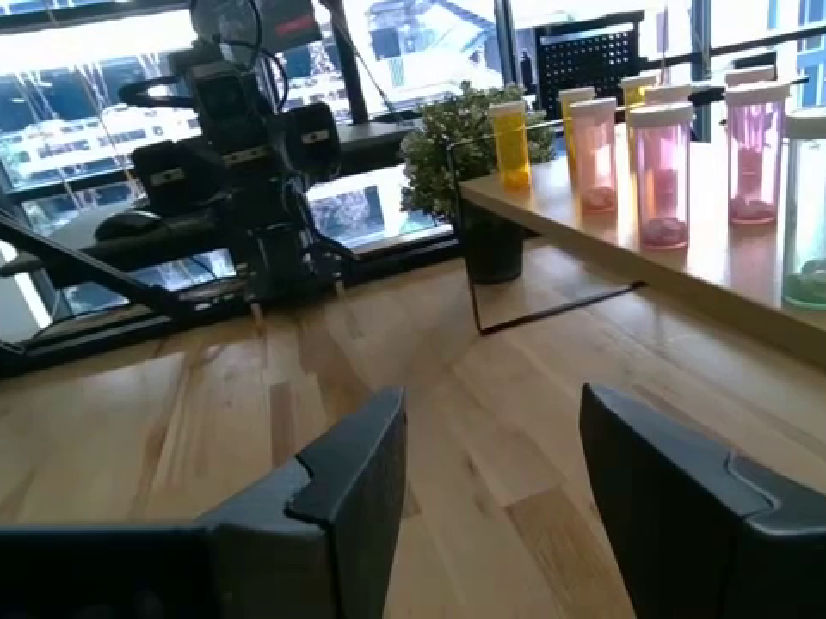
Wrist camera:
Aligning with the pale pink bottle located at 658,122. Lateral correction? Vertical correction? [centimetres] 7.8 centimeters to the right, 4.7 centimeters up
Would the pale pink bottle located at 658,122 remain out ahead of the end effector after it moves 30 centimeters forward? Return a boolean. false
